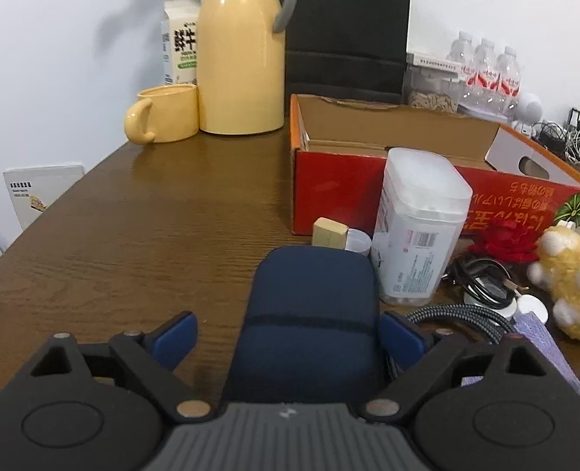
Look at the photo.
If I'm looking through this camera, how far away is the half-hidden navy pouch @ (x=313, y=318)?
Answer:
15.4 cm
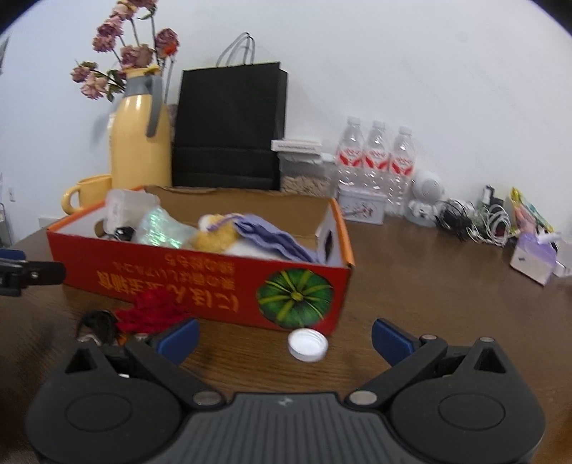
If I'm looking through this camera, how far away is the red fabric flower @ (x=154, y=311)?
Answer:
18.3 cm
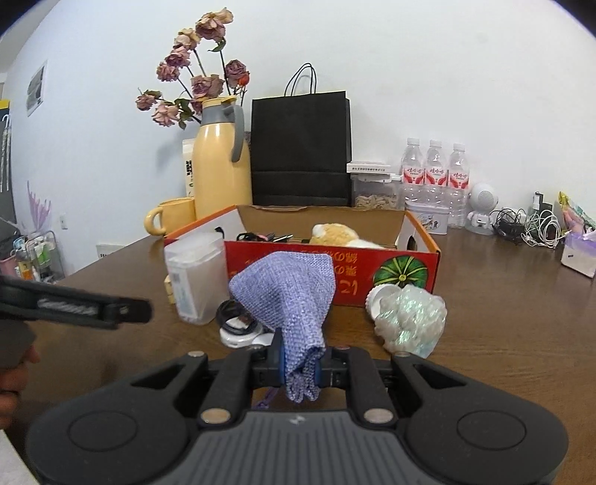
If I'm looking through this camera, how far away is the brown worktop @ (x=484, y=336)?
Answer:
23.9 cm
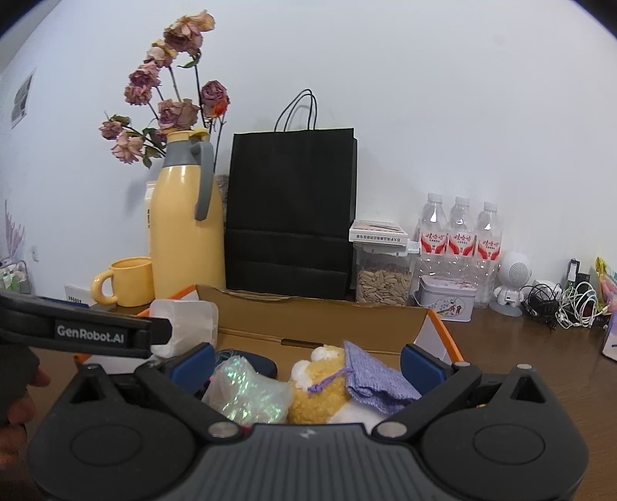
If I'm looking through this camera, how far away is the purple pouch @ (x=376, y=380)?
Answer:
18.8 cm
